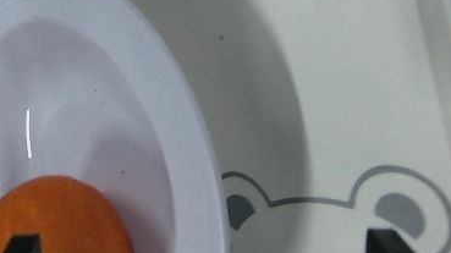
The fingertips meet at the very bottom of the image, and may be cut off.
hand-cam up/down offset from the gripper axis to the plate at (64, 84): Up 0.7 in.
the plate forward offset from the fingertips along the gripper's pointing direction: 6.3 in.
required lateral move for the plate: Left.
